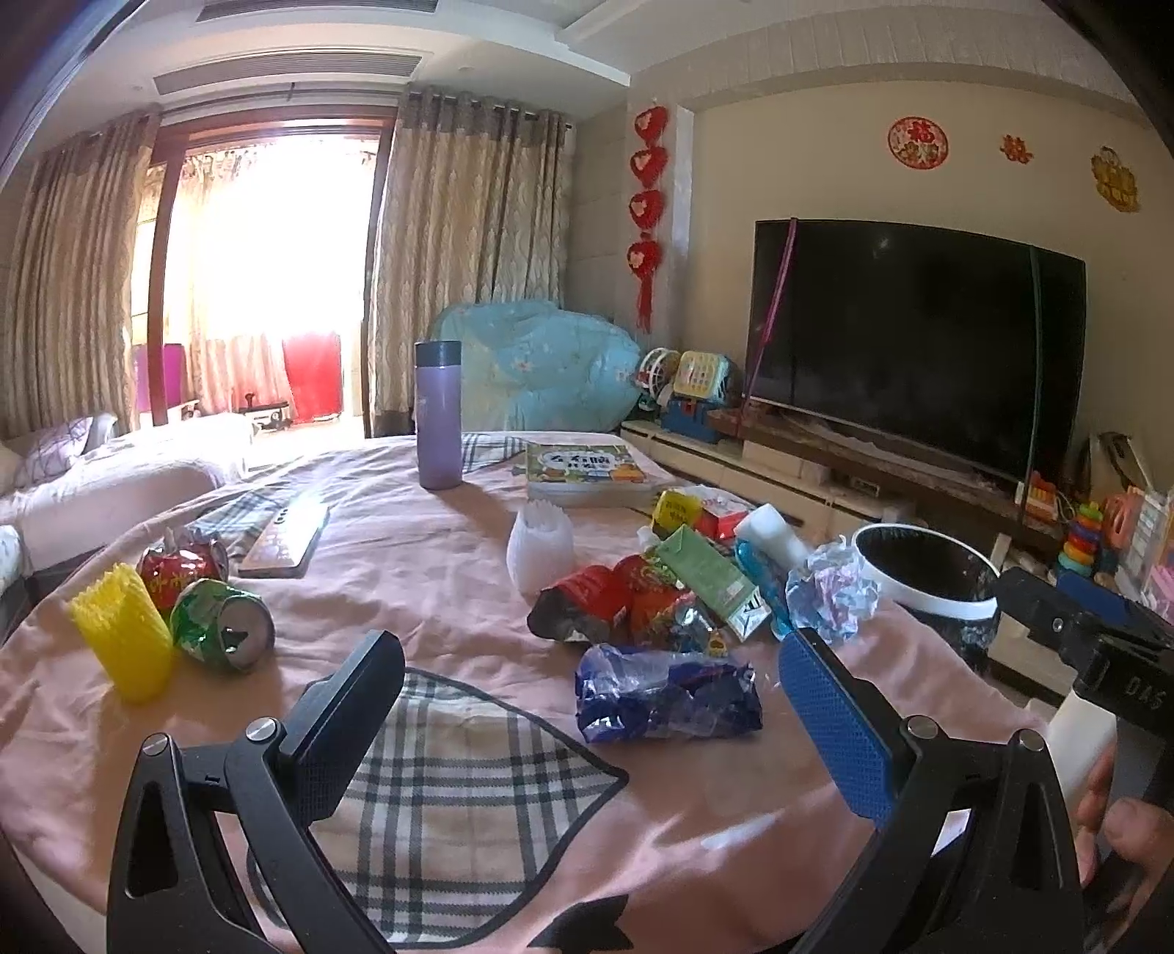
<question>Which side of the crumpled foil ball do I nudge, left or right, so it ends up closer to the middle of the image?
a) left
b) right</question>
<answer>b)</answer>
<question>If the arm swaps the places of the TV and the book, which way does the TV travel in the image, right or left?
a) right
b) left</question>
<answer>b)</answer>
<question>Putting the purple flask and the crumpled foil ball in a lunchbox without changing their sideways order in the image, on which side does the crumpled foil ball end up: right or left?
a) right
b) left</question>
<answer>a)</answer>
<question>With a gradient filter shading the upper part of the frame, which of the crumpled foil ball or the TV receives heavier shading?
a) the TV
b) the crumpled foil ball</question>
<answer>a)</answer>
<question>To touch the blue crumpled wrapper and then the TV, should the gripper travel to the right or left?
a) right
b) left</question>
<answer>a)</answer>
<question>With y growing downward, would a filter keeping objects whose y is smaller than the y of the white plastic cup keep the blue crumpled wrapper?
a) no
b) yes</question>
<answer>a)</answer>
